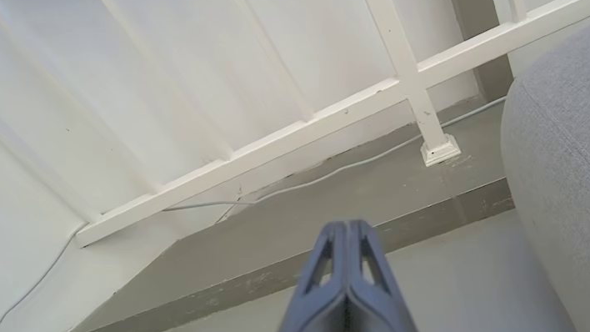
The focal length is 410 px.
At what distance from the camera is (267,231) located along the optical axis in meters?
0.923

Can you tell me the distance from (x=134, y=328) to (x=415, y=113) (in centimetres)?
79.6

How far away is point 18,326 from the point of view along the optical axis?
94.9cm

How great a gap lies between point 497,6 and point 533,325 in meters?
0.630

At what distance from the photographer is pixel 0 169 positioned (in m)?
0.902

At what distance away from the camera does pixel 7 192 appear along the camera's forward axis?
0.913 m

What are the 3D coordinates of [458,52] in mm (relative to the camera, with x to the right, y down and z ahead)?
(283, -196, 698)

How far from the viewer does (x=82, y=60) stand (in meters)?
0.976

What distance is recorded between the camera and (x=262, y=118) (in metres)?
1.071

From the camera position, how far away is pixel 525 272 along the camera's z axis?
579 mm

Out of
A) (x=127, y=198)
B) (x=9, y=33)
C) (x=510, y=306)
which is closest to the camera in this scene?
(x=510, y=306)

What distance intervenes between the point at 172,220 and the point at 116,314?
26.8 centimetres

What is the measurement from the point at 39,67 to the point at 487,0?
885mm

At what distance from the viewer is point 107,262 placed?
3.444 ft

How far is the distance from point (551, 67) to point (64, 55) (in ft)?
3.166

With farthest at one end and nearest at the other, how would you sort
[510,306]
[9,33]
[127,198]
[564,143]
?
[127,198]
[9,33]
[510,306]
[564,143]

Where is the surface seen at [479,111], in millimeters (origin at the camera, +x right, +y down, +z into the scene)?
(396, -116, 853)

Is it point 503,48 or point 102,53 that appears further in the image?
point 102,53

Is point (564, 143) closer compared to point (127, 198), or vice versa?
point (564, 143)

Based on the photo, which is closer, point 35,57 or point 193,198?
point 35,57

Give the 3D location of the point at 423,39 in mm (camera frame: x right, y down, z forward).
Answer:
(293, -284, 925)

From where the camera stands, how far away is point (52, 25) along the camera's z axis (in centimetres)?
93.5

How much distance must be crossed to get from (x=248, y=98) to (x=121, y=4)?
0.378 m
